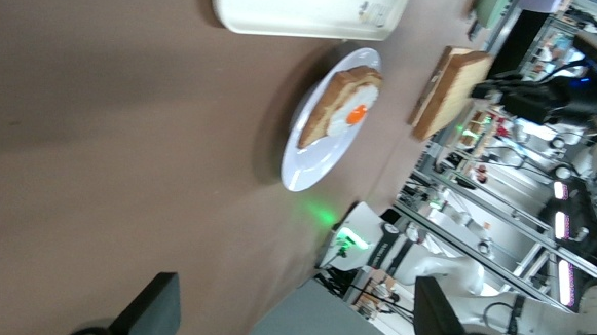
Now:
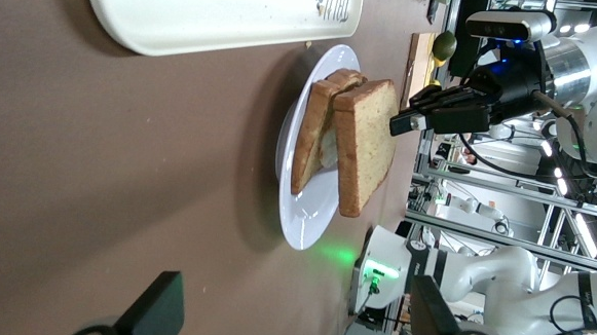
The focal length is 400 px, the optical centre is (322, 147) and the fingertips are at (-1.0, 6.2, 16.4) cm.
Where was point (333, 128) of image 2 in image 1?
[342, 109]
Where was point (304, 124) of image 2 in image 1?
[321, 100]
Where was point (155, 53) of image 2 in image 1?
[237, 31]
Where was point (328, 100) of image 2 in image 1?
[344, 87]
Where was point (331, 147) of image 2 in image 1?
[337, 122]
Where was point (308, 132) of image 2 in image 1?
[322, 106]
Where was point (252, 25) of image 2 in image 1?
[304, 22]
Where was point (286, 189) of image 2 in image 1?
[293, 143]
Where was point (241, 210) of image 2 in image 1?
[257, 147]
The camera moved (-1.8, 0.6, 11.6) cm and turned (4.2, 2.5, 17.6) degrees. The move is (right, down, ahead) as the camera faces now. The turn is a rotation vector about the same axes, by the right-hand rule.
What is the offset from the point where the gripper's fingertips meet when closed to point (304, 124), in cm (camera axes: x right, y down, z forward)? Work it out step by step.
Same point in image 1: (321, 100)
Lens distortion: small, but there's too little parallax to triangulate reliably
Estimated depth ≈ 36.0 cm
Right of the camera = (x - centre x) × depth / focal length = (304 - 322) × 36.0 / 400 = -1.6 cm
Down from the camera = (y - centre y) × depth / focal length = (124 - 147) × 36.0 / 400 = -2.1 cm
Offset = (right, down, depth) - fingertips = (-1.6, -2.1, 36.0) - (-1.0, 6.2, 16.4) = (-0.6, -8.3, 19.6) cm
Is that point where the fingertips would close? no
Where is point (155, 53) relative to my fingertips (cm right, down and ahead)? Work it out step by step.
Same point in image 1: (237, 31)
Lens distortion: small
Without the rotation = (237, 31) rotated by (-4.2, -2.5, -17.6) degrees = (194, 94)
Shift in y = 94 - 53 = 41 px
Pixels from centre = 94 - 147 = -53 px
Depth = (focal length × move down - pixels from centre × move ahead) / shift = (400 × 0.6 - (-53) × 11.6) / 41 = (240 - (-614.8)) / 41 = 854.8 / 41 = 20.8 cm
Right of the camera = (x - centre x) × depth / focal length = (155 - 322) × 20.8 / 400 = -8.7 cm
Down from the camera = (y - centre y) × depth / focal length = (53 - 147) × 20.8 / 400 = -4.9 cm
Offset = (right, down, depth) - fingertips = (-8.7, -4.9, 20.8) - (-1.0, 6.2, 16.4) = (-7.7, -11.1, 4.4) cm
Is that point where the fingertips would close? no
